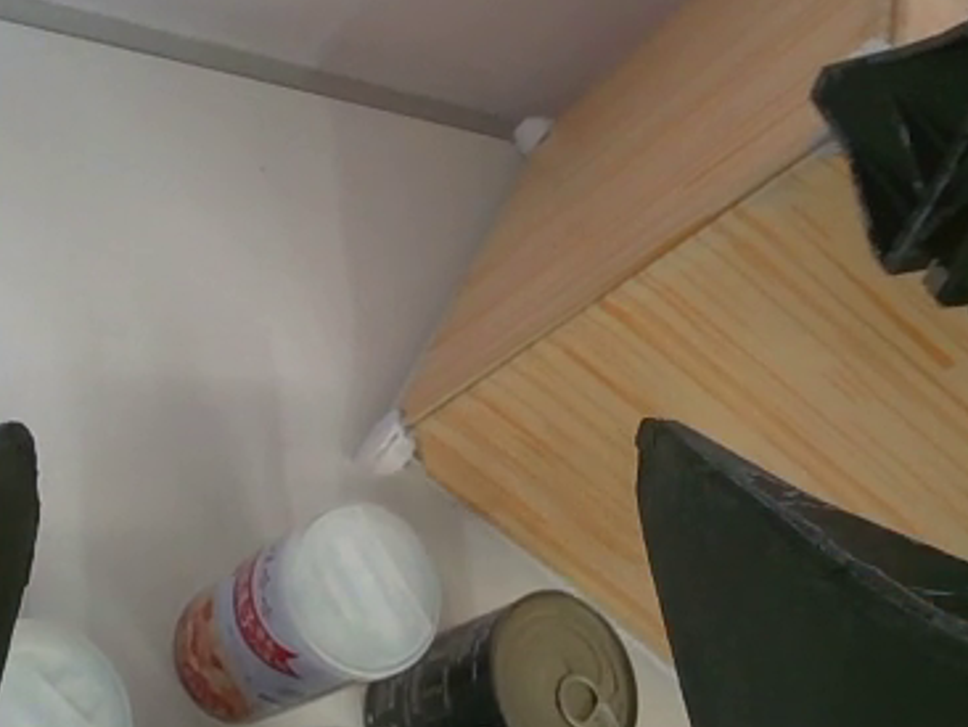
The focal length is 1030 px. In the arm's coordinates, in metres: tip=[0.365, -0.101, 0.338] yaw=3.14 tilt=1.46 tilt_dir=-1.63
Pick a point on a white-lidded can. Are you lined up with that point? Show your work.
White-lidded can: pixel (331, 606)
Going straight down, the gripper lands at: (15, 721)
Offset right in the picture ≈ 0.106 m
Offset up in the picture ≈ 0.050 m
Picture right, in the arm's axes = (cos(yaw), sin(yaw)) = (cos(3.14), sin(3.14)) = (-1.000, 0.002)
Picture up, in the arm's axes = (-sin(yaw), cos(yaw)) = (-0.002, -1.000)
Move = offset right × picture right + offset up × picture up = 0.106 × (-1.000, 0.002) + 0.050 × (-0.002, -1.000) = (-0.106, -0.050) m
Target = tip + move = (0.365, -0.101) + (-0.106, -0.050) = (0.259, -0.151) m
Length of the move = √((-0.106)² + (-0.050)²) = 0.117 m
Lined up (within 0.02 m)? 0.117 ≥ 0.02, so no
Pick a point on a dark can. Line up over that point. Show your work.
Dark can: pixel (519, 693)
Going straight down, the gripper lands at: (15, 721)
Offset right in the picture ≈ 0.196 m
Offset up in the picture ≈ 0.030 m
Picture right, in the arm's axes = (cos(yaw), sin(yaw)) = (cos(3.14), sin(3.14)) = (-1.000, 0.002)
Picture up, in the arm's axes = (-sin(yaw), cos(yaw)) = (-0.002, -1.000)
Move = offset right × picture right + offset up × picture up = 0.196 × (-1.000, 0.002) + 0.030 × (-0.002, -1.000) = (-0.196, -0.030) m
Target = tip + move = (0.365, -0.101) + (-0.196, -0.030) = (0.169, -0.131) m
Length of the move = √((-0.196)² + (-0.030)²) = 0.198 m
Already lined up (within 0.02 m)? 0.198 ≥ 0.02, so no
